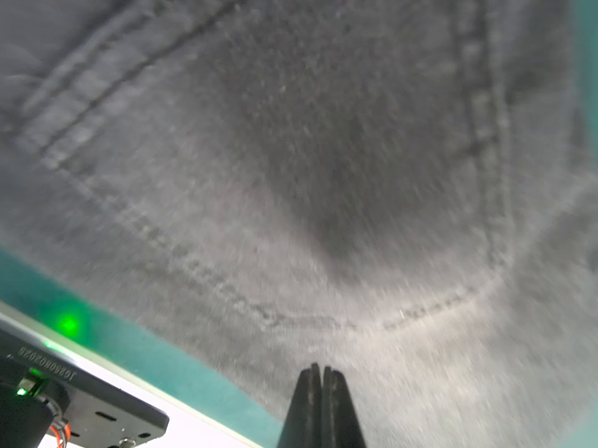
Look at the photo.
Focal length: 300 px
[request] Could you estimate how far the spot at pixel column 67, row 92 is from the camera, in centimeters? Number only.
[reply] 8.4
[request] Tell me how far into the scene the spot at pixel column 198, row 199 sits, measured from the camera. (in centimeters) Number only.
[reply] 10.5
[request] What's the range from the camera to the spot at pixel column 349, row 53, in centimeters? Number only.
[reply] 8.2
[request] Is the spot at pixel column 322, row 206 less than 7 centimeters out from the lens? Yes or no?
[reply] no
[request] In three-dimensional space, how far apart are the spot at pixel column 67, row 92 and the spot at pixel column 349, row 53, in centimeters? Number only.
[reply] 7.5
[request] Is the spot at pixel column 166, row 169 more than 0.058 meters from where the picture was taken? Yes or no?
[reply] yes
